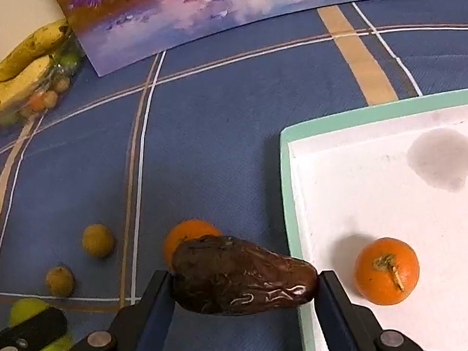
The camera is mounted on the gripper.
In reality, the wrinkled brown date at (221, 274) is 2.7 cm wide.
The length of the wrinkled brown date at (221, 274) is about 5.1 cm.
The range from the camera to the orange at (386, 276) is 14.0 cm.
